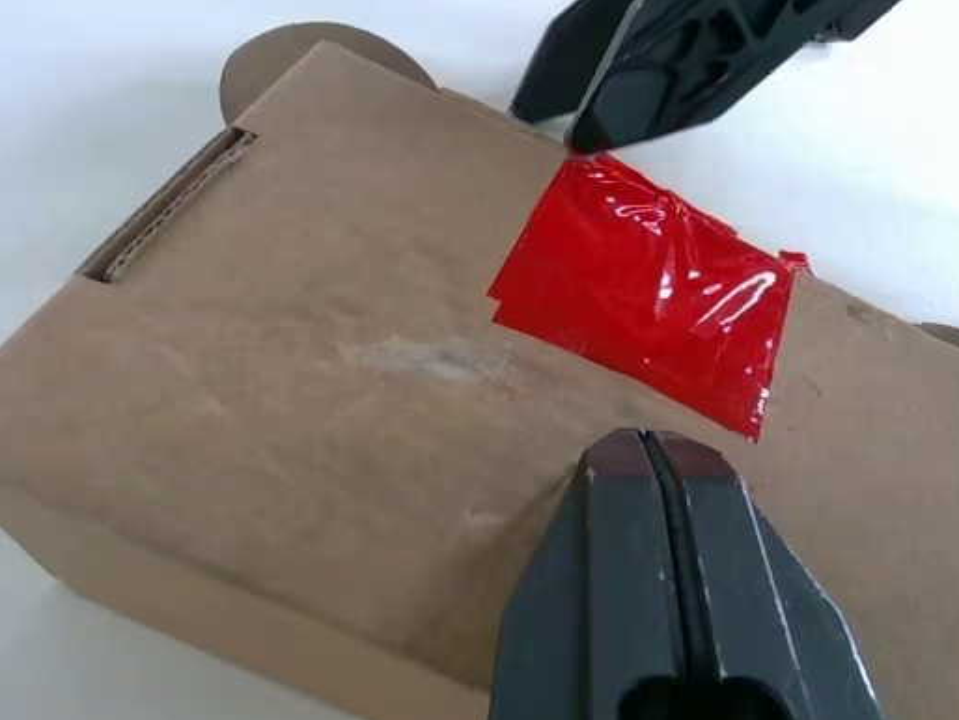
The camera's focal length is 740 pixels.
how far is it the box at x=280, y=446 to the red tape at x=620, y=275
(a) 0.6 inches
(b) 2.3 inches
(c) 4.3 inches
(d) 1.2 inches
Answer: (b) 2.3 inches
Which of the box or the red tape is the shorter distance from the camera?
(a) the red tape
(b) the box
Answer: (b) the box
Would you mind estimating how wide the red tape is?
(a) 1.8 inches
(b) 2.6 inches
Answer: (a) 1.8 inches
